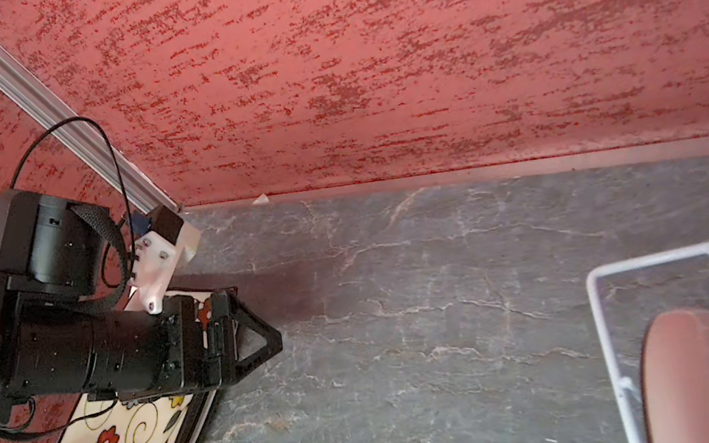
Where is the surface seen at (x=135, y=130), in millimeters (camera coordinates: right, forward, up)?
(-312, 661, 122)

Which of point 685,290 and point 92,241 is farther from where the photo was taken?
point 685,290

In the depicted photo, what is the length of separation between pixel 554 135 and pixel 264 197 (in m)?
0.35

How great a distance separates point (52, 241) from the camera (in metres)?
0.28

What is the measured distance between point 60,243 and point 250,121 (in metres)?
0.32

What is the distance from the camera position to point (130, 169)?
2.459ft

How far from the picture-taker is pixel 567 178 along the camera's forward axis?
18.15 inches

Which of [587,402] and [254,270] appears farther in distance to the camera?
[254,270]

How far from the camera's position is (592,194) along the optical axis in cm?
44.2

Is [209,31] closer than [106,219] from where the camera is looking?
No

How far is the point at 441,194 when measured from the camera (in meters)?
0.52

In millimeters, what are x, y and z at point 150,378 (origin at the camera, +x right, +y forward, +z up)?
(-150, 340, -108)

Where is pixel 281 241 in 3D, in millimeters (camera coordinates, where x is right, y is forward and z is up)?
(-95, 604, -23)

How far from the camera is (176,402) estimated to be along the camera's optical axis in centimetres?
47.4

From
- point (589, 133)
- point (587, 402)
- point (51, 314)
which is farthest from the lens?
point (589, 133)

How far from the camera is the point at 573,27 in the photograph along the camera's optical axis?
391 mm

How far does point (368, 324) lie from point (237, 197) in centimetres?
34.5

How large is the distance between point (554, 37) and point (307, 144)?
0.887ft

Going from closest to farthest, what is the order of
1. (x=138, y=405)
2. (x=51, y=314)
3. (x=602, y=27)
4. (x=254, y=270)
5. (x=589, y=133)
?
(x=51, y=314) < (x=602, y=27) < (x=589, y=133) < (x=138, y=405) < (x=254, y=270)

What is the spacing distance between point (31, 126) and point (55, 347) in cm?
50.1

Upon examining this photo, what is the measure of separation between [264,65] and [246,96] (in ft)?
0.18

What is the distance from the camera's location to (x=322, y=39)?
17.65 inches

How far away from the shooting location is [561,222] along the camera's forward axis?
1.447ft
